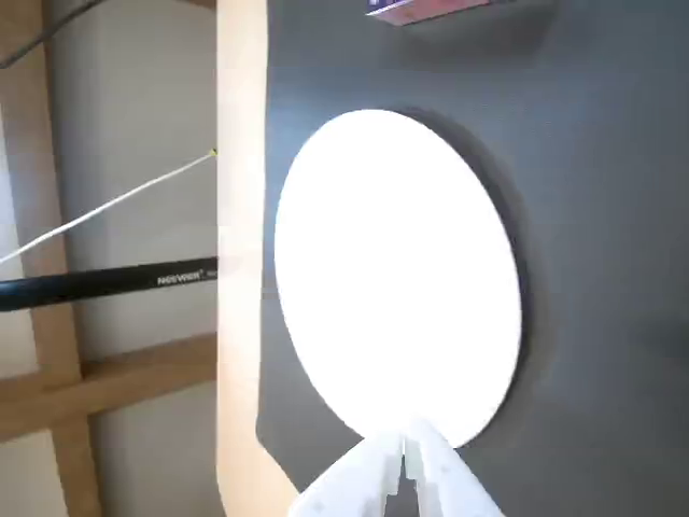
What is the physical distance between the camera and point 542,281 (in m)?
0.159

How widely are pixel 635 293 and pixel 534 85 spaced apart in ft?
0.287

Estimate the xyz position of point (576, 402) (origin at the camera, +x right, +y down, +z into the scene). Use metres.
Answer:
(0.110, 0.050, 0.158)

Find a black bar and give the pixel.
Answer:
[107,284]

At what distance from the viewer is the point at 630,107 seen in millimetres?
126

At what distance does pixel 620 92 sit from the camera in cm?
12.7

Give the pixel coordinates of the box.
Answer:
(416, 8)

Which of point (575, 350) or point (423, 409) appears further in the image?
point (423, 409)

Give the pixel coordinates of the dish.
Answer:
(397, 268)

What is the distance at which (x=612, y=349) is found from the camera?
144mm

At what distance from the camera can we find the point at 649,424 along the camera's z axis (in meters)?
0.139

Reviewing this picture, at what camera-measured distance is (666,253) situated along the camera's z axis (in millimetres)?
127

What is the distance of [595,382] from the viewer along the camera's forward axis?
5.94 inches

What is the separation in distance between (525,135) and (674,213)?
5.9 centimetres

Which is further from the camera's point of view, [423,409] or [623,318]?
[423,409]

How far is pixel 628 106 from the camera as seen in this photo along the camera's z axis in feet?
0.415

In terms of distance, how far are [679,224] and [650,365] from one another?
0.052 m

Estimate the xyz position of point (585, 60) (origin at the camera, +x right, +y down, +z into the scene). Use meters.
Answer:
(0.097, -0.080, 0.133)
